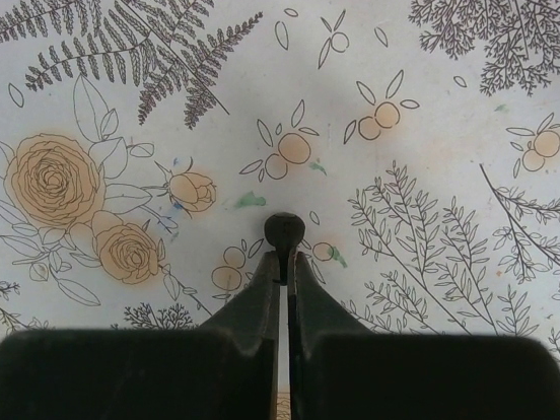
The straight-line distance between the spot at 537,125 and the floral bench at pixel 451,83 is 3.6cm.
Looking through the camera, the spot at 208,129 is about 15.3cm away.
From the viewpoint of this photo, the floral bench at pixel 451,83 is 14.3cm away.
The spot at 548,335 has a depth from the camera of 16.4cm.
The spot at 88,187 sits 16.2cm from the camera.
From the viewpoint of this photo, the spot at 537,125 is 14.4cm away.
